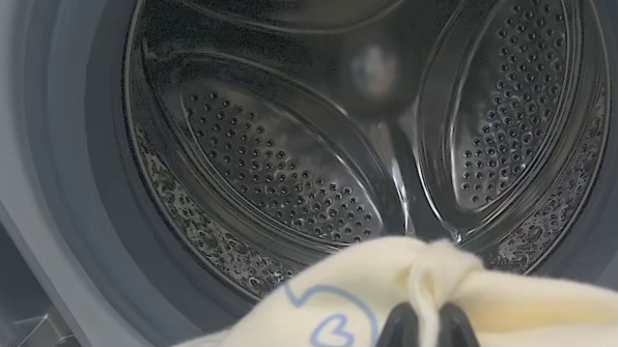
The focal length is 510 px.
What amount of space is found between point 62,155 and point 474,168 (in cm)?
40.1

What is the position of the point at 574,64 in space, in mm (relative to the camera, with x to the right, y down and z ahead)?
(260, -111, 486)

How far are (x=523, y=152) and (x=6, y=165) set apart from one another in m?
0.444

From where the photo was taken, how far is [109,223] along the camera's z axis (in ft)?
0.793

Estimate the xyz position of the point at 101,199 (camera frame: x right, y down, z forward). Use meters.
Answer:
(-0.086, 0.012, 0.238)

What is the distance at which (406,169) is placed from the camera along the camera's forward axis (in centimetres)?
53.3

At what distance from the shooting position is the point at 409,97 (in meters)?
0.511

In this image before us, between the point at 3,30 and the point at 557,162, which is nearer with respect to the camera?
the point at 3,30

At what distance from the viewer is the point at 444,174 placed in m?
0.534

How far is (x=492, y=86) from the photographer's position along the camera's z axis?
1.653 ft

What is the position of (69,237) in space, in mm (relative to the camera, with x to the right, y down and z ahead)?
(-102, 29, 245)

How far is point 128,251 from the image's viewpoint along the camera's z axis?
0.247 meters

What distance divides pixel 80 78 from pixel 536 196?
43.0 centimetres

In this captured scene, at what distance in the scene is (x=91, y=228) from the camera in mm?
243

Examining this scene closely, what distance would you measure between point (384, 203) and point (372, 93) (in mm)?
115

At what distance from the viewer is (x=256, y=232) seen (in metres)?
0.556

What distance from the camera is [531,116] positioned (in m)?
0.509

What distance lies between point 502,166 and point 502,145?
0.073ft

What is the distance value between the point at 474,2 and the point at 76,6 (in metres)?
0.366

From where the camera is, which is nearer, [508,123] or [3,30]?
[3,30]
